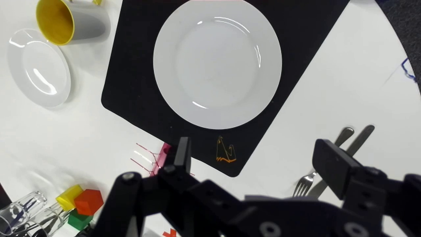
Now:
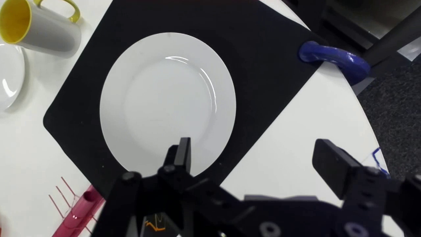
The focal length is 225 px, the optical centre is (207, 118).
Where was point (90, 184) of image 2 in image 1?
[163, 142]
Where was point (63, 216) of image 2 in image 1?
[150, 170]
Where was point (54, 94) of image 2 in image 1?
[103, 78]
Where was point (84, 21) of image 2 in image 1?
[107, 1]
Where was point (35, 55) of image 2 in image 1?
[70, 46]
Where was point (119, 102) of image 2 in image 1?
[171, 72]
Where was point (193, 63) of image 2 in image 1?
[232, 20]
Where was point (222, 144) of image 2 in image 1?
[274, 86]
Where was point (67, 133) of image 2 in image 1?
[128, 108]
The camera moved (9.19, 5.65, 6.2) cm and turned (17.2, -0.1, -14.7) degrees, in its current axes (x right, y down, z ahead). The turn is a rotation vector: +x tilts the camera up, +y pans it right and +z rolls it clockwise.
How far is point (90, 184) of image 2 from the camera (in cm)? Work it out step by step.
Same point in image 1: (163, 142)
Lens distortion: small
Without the rotation = (163, 142) rotated by (-17.2, 0.1, 14.7) degrees = (146, 201)
Disparity in x = 146 - 90 = 56 px
Pixels from centre = 146 - 207 = -61 px
Depth = (focal length · move right - pixels from centre · move ahead) / disparity = (225 · 9.19 - (-61) · 6.2) / 56 = (2067.75 - (-378.2)) / 56 = 2445.95 / 56 = 43.7 cm
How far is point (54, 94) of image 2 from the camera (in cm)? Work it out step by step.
Same point in image 1: (103, 78)
Lens distortion: small
Without the rotation = (103, 78) rotated by (-17.2, 0.1, 14.7) degrees = (111, 121)
Disparity in x = 111 - 54 = 57 px
Pixels from centre = 111 - 207 = -96 px
Depth = (focal length · move right - pixels from centre · move ahead) / disparity = (225 · 9.19 - (-96) · 6.2) / 57 = (2067.75 - (-595.2)) / 57 = 2662.95 / 57 = 46.7 cm
